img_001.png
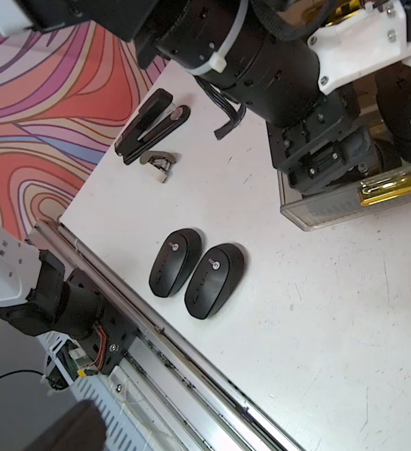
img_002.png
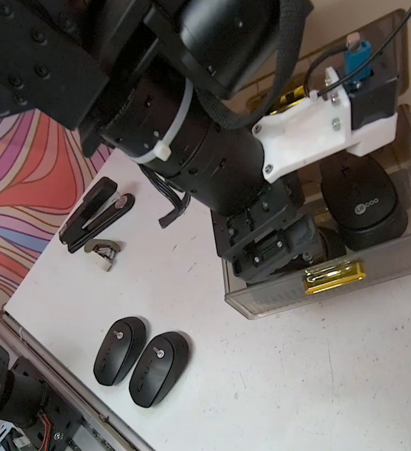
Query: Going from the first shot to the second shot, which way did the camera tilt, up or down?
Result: Up
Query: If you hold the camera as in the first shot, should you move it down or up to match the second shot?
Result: Up
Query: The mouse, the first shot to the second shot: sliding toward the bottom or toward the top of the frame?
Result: Toward the bottom
